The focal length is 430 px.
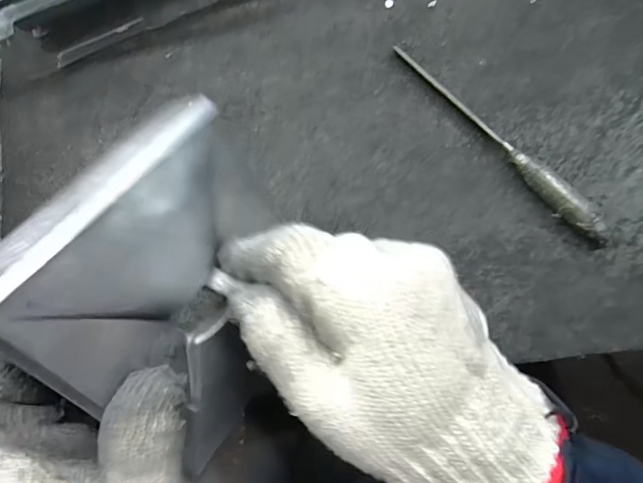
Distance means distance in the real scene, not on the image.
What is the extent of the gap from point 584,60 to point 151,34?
297mm

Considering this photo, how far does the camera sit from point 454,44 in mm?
302

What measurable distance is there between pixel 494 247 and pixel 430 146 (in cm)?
7.8

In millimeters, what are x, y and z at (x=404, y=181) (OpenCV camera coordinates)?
(55, -38, 296)

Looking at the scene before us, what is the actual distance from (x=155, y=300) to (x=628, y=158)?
28.7 cm

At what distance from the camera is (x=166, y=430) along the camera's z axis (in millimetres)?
162

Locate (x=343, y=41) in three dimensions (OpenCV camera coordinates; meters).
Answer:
(0.014, -0.135, 0.312)

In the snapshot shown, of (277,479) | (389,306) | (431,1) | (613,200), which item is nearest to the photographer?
(389,306)

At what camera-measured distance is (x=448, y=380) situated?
148mm

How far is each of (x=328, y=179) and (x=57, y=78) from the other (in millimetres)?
224

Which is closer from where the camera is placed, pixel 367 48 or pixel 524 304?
pixel 524 304

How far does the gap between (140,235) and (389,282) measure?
3.92 inches

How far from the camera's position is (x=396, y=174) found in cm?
29.7

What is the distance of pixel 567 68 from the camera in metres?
0.291

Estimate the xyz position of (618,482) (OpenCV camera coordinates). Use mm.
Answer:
(121, 99, 172)

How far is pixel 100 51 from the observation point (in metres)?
0.336

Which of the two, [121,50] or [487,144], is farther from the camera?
[121,50]

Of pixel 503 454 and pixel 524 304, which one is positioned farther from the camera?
pixel 524 304

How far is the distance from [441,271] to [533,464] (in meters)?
0.080

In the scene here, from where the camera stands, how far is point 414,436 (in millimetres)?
146

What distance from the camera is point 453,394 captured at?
149 mm

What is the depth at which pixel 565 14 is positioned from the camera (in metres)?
0.294

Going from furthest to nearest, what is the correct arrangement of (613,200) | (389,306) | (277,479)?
(277,479), (613,200), (389,306)
